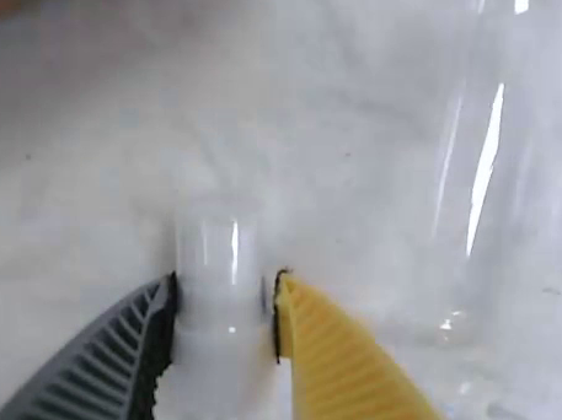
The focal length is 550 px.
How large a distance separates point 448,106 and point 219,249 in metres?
0.062

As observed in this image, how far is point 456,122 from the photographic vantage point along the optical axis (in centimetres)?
13.2

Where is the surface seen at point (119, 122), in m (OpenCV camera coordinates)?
(-0.035, -0.019, 0.118)

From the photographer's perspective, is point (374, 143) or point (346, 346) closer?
point (346, 346)

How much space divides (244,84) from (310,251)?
41 mm

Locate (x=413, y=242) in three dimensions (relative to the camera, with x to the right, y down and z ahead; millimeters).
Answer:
(31, 8, 134)

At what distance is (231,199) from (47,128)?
4.3 centimetres

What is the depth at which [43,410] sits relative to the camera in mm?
80

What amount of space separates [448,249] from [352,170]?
3.1 cm

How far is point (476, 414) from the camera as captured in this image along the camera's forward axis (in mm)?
143

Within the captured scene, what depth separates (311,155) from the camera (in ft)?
0.416

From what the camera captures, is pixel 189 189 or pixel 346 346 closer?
pixel 346 346

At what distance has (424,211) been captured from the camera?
134 millimetres

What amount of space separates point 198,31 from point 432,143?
59 mm

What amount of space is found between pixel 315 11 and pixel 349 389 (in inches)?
3.13

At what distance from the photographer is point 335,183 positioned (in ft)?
0.423

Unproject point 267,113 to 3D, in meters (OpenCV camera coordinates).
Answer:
(-0.003, -0.022, 0.124)

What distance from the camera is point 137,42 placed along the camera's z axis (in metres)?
0.117

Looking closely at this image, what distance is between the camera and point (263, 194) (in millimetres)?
126

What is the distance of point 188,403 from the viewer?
11.8cm

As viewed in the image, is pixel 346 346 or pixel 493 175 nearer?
pixel 346 346
